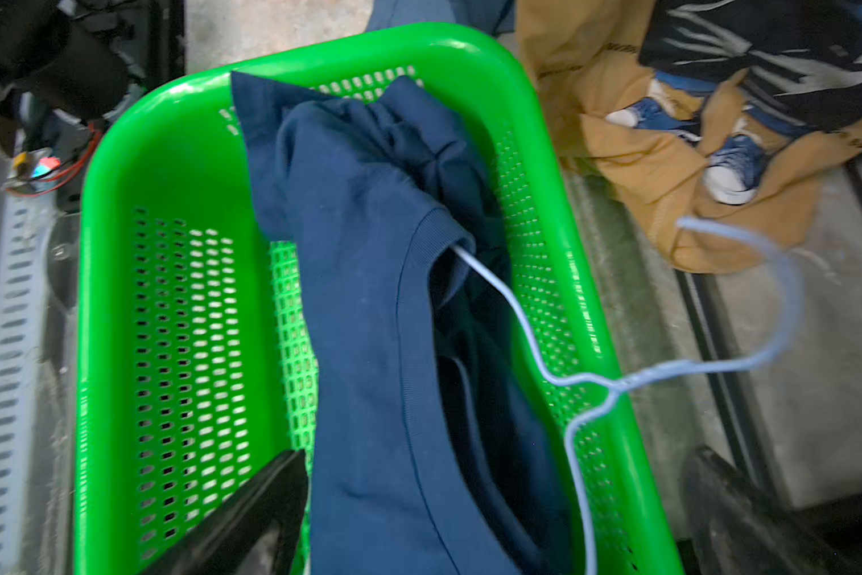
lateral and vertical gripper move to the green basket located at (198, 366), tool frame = 184 millimeters left, 81 millimeters down
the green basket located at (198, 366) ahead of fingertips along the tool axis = 121 millimeters
